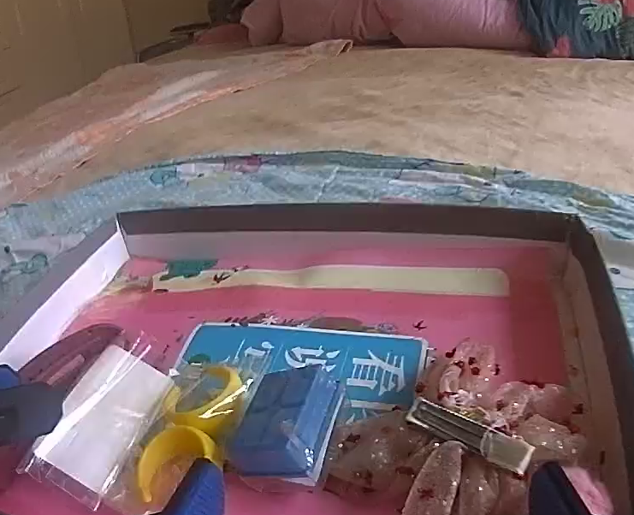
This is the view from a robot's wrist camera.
Input: What's the depth to pixel <559, 2>? (in millimetres) No need to be exact.
Output: 922
Input: How big is the depth gap between pixel <74, 22> and pixel <438, 180>? (in millimetres) No need to be exact.
Output: 1922
Input: From where this photo was taken, how far away is pixel <45, 220>? (in millimetres) No need to be exact.
Output: 451
Input: Estimate the camera's range to pixel <139, 460>. (in millimetres) No need to be exact.
Output: 193
Input: How far does the camera sit from pixel <385, 227>? (in millimetres) No need to be exact.
Output: 306
Input: Tell me how far into the scene pixel <465, 197> sits, measured from the camera. (in millimetres) No need to be exact.
Output: 365
